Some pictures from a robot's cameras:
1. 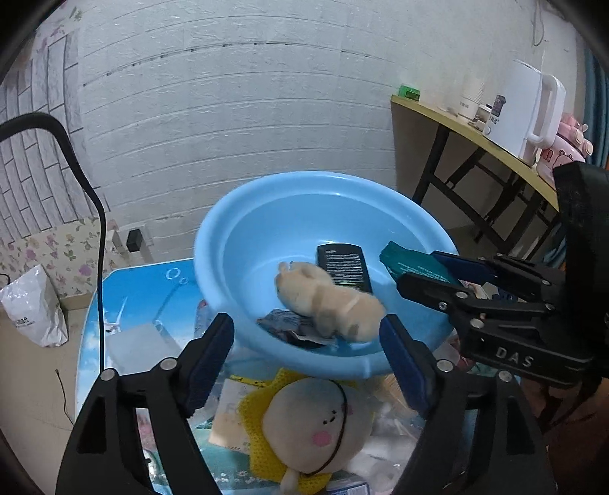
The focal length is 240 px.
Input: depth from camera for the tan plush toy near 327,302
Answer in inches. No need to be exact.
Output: 8 in
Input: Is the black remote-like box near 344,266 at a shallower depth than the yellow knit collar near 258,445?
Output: No
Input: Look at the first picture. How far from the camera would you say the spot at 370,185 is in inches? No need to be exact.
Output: 11 in
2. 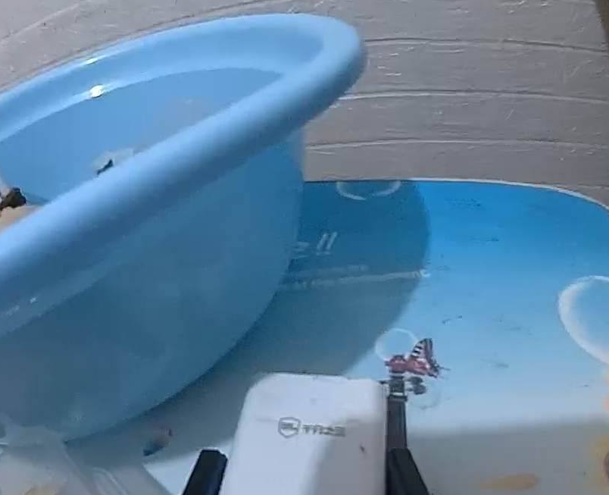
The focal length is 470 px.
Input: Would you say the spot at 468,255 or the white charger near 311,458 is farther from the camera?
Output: The spot at 468,255
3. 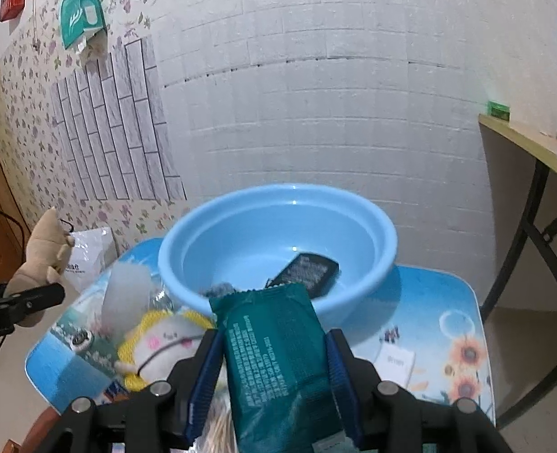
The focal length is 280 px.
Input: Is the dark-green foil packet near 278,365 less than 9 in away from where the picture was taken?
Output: Yes
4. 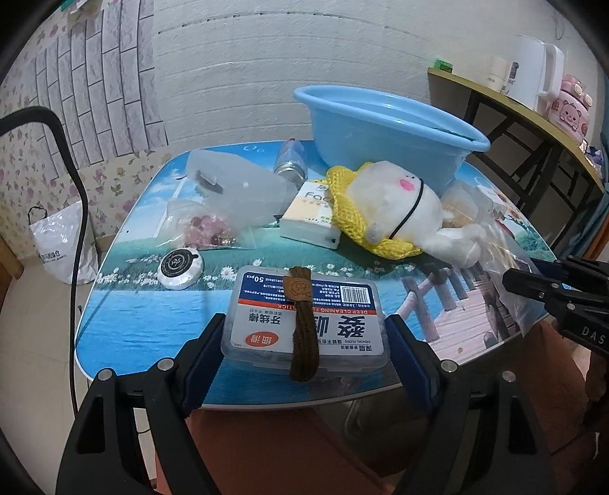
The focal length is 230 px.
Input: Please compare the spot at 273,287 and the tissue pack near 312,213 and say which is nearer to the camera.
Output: The spot at 273,287
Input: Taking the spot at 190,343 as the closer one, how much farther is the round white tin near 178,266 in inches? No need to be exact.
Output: 3 in
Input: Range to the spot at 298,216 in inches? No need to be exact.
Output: 7 in
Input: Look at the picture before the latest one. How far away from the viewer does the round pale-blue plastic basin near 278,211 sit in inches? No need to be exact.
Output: 16 in
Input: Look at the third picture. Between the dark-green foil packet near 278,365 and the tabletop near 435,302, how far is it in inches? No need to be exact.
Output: 11 in
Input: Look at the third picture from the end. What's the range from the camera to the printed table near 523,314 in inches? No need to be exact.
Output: 6 in
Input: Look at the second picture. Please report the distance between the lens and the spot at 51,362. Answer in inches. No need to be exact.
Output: 4 in
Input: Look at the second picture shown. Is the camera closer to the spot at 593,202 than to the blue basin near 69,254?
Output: No
